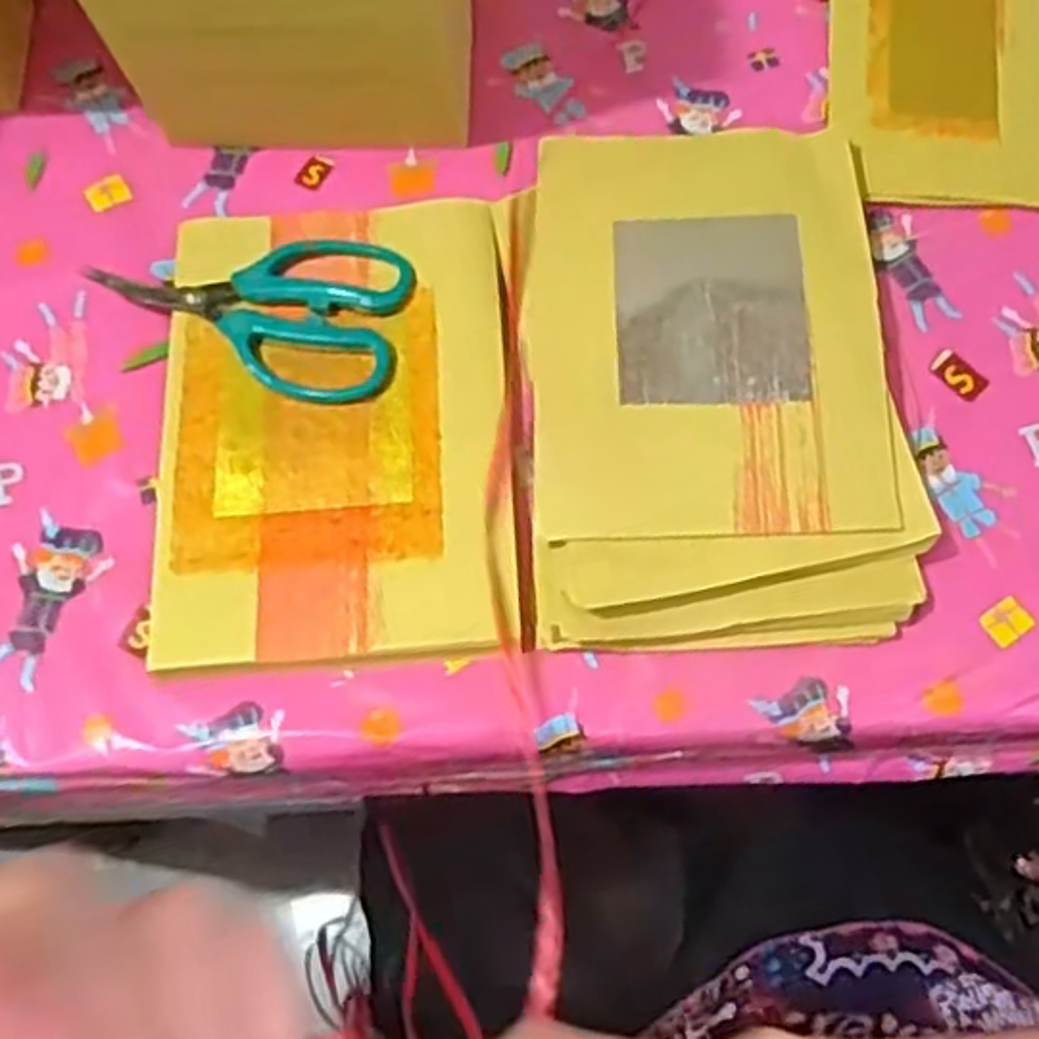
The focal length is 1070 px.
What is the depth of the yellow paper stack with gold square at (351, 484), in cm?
51.3
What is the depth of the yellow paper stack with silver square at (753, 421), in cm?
51.7
